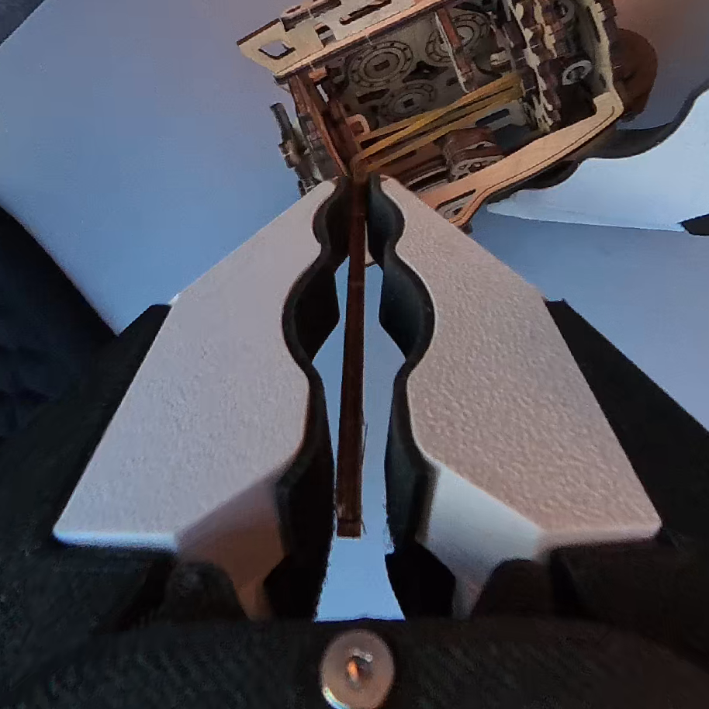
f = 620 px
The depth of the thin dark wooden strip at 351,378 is 107 mm.
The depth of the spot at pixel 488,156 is 156 mm.
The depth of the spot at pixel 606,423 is 78 mm.
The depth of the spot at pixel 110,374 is 86 mm.
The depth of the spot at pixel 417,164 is 163 mm.
